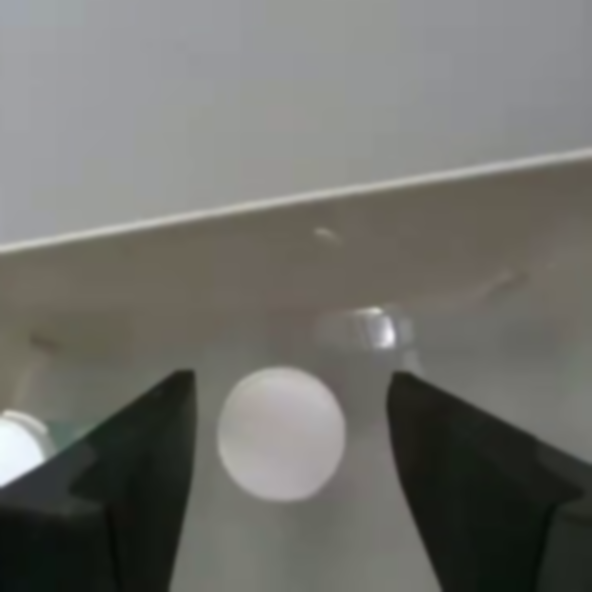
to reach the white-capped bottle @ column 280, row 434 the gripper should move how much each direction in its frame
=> Left: 3 mm, then down: 2 mm, then back: 11 mm.
